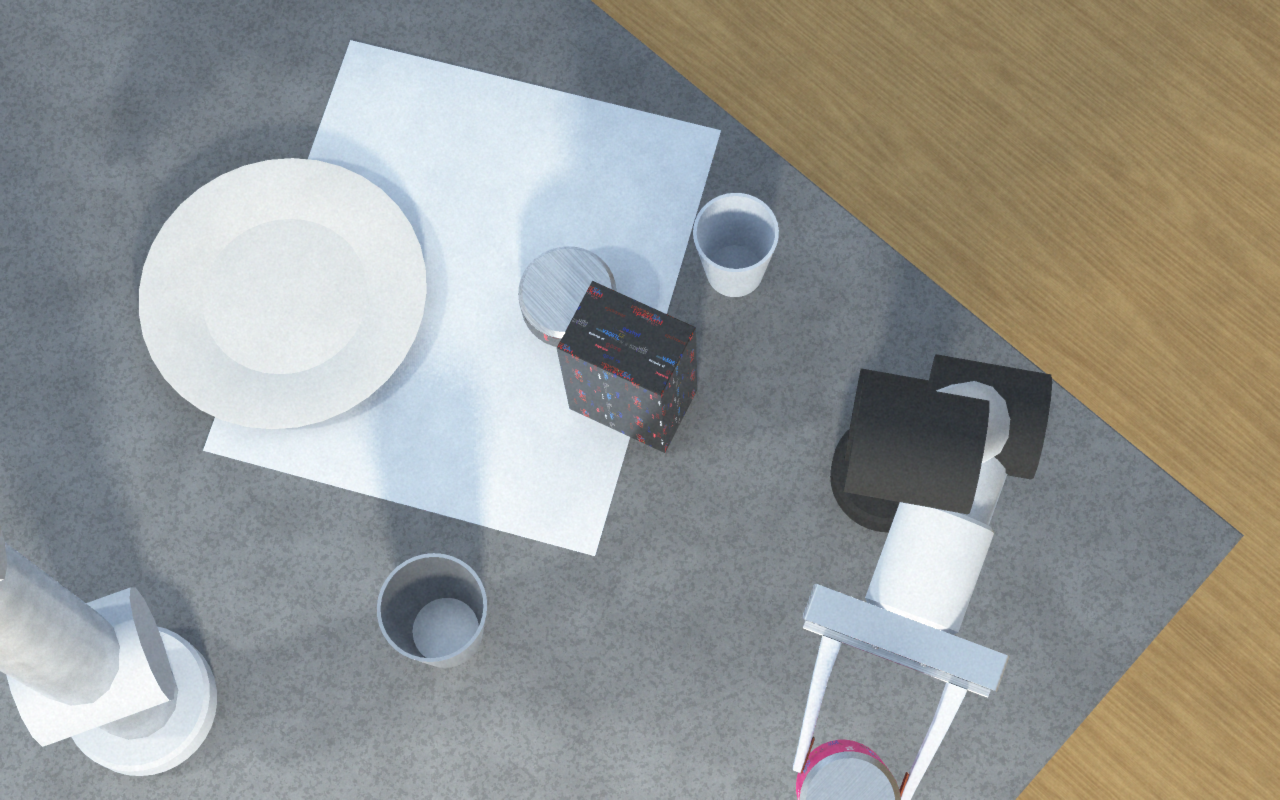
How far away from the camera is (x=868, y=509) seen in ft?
5.716

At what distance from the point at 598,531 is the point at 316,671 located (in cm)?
26.3

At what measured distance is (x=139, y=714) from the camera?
64.59 inches

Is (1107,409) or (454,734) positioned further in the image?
(1107,409)

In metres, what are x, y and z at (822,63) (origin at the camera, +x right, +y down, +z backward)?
(0.256, -0.472, -2.941)

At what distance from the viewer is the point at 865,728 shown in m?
1.722

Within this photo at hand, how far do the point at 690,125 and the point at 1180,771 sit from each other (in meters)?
1.201

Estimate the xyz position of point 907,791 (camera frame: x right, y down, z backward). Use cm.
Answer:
(18.0, 26.3, -141.2)

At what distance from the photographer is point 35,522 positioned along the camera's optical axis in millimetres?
1799

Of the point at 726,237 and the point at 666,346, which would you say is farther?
the point at 726,237

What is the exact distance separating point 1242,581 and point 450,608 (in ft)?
4.341

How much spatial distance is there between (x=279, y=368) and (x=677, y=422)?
352 mm

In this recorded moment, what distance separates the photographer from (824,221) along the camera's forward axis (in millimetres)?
1861

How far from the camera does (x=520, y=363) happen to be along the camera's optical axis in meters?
1.828

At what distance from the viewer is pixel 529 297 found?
1.809m

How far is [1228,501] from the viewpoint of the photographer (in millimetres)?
2729

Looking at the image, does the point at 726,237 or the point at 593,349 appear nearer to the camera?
the point at 593,349
